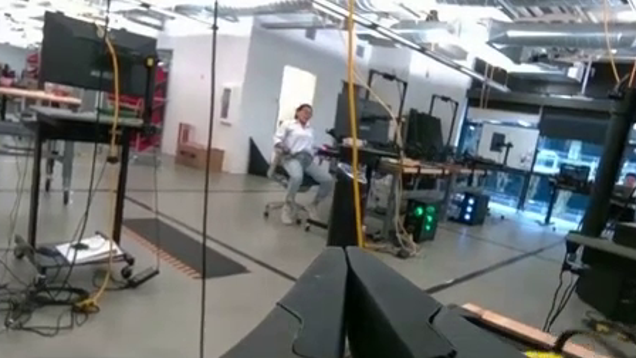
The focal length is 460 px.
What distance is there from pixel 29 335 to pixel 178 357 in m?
0.72

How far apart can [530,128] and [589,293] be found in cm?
215.9

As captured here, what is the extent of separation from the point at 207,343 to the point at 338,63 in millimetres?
5039

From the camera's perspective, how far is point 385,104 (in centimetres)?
500.2

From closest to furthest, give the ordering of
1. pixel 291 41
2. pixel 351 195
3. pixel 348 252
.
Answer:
pixel 348 252, pixel 351 195, pixel 291 41

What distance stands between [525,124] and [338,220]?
432.3cm

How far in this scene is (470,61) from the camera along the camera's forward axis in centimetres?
579.4

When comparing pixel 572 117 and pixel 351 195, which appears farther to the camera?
pixel 572 117

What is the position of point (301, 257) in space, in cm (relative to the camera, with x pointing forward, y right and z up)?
(396.6, -14.4, -68.4)

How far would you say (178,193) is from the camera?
5432mm

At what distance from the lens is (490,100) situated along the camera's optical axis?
18.751 ft

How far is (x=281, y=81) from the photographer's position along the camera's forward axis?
6723 millimetres

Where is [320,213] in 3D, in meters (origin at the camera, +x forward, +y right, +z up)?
(5.381, 0.021, -0.409)

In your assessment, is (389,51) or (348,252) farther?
(389,51)

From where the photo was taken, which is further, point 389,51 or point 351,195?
point 389,51

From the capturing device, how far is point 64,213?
12.082ft

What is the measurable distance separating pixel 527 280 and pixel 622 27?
2.54 metres

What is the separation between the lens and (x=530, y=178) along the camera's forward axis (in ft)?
18.33

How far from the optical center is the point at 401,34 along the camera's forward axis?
574.0 cm

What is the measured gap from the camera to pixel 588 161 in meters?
5.29

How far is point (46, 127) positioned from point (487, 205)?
5.07m

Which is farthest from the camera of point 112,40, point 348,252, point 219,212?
point 219,212

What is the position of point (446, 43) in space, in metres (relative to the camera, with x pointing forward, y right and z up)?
(5.699, 1.559, 1.646)
